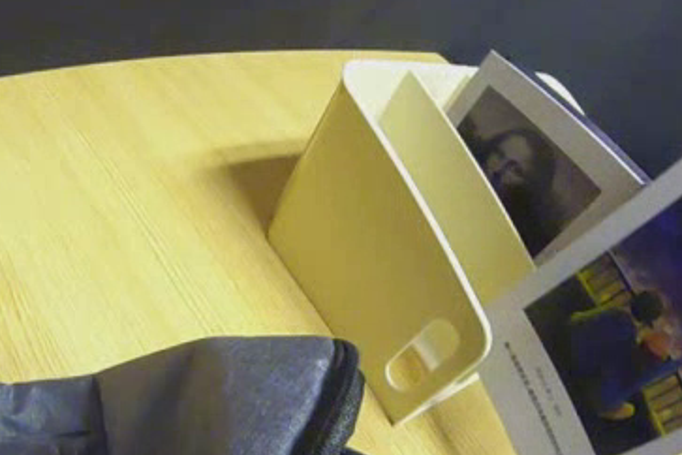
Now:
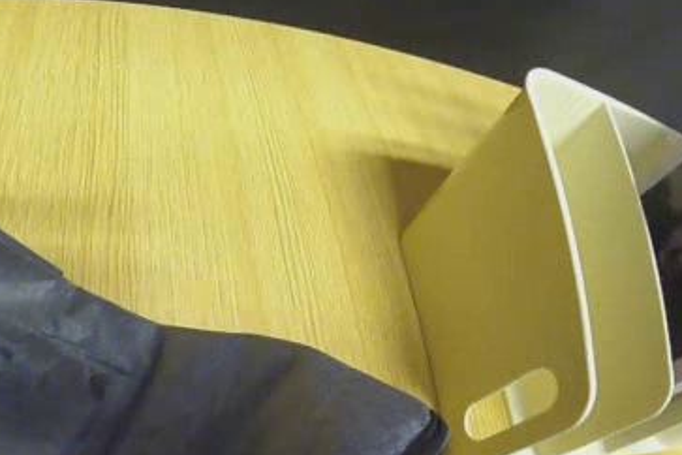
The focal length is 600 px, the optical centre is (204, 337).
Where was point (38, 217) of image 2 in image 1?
out of view
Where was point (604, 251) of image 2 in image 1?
[447, 196]
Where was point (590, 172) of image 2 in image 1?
[414, 131]
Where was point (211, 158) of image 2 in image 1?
[78, 226]
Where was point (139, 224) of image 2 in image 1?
[48, 313]
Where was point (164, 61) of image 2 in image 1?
out of view
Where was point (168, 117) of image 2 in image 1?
[21, 198]
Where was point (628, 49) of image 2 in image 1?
out of view
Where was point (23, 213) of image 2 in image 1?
out of view
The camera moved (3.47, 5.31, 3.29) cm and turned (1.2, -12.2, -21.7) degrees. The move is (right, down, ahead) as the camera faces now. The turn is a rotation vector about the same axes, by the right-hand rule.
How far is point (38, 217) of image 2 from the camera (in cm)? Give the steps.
Same point in image 1: out of view, so can't triangulate
Estimated depth: about 38.0 cm
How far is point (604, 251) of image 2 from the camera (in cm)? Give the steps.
Same point in image 1: (447, 196)
Lens distortion: too large to triangulate
Estimated depth: about 32.8 cm
